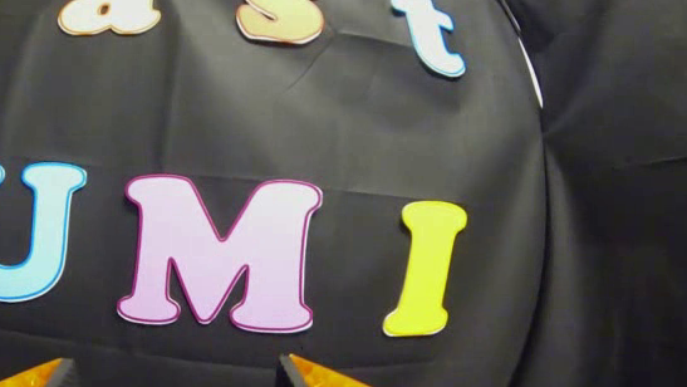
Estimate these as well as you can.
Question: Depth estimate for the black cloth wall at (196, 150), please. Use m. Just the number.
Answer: 0.741

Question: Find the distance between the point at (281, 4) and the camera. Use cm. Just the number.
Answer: 86.1

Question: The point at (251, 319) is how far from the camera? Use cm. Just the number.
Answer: 71.5

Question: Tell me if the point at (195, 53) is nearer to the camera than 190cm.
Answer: Yes

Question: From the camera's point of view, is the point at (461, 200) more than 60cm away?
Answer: Yes

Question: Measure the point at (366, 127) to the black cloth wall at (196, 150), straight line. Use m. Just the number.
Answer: 0.355

